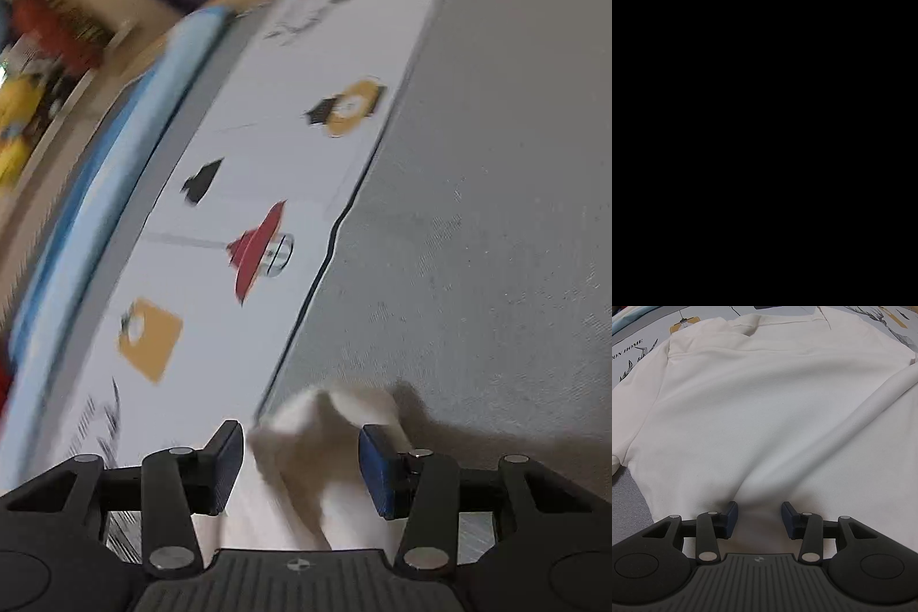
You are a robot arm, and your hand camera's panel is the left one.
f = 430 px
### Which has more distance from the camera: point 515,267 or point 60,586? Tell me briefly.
Looks like point 515,267.

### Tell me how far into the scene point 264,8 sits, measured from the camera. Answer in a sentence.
That's 22in.

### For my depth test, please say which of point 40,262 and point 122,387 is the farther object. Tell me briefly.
Probably point 40,262.

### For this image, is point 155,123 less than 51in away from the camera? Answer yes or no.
yes

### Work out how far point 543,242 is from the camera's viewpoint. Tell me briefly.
7in.

